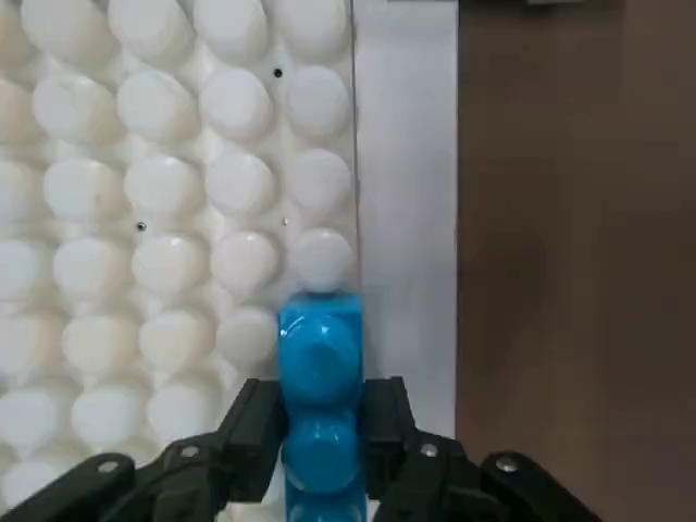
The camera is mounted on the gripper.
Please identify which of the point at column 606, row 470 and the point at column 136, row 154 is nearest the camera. the point at column 136, row 154
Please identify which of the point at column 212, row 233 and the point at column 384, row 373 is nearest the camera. the point at column 212, row 233
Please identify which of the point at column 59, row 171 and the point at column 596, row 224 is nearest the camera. the point at column 59, row 171
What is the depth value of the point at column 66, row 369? Its depth is about 180 mm.
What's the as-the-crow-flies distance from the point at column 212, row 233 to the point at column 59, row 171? It's about 62 mm.
